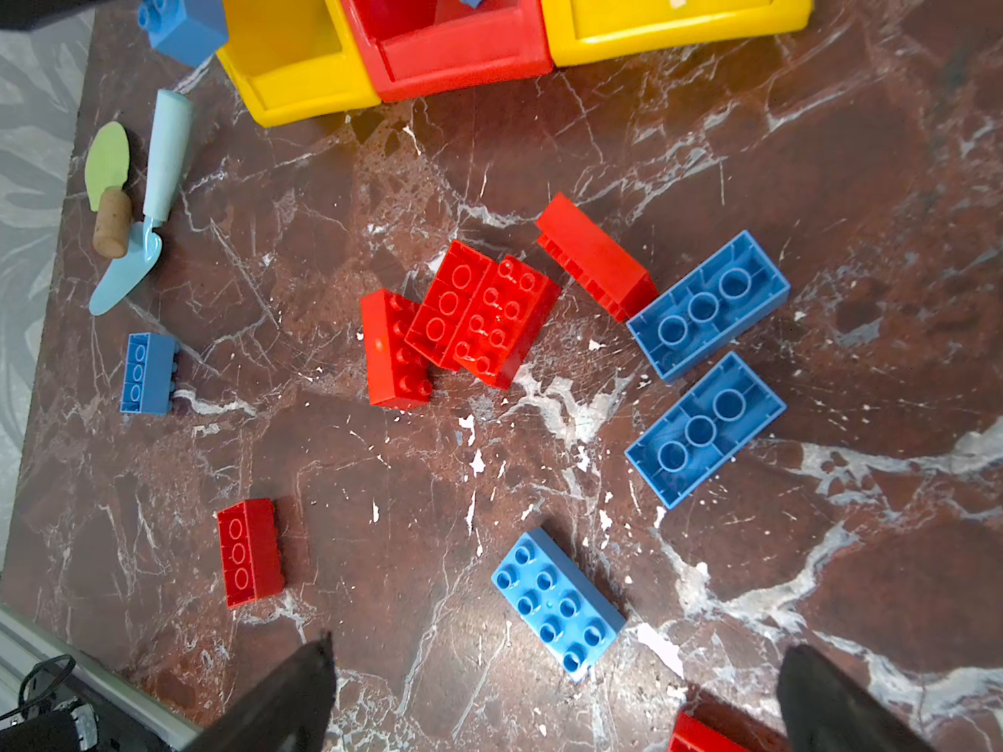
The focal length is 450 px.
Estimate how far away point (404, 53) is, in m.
0.267
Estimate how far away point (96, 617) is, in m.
0.415
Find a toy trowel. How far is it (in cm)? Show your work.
Location: (171, 127)
Edges: (116, 303), (184, 96)
Size in pixels = sqrt((184 - 116)^2 + (303 - 96)^2) = 218 px
True size ≈ 18.1 cm
Depth = focal length * true size / size in pixels = 450 * 18.1 / 218 = 37.4 cm
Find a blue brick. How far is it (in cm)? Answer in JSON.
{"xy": [721, 299], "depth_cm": 21.0}
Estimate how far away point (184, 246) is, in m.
0.411
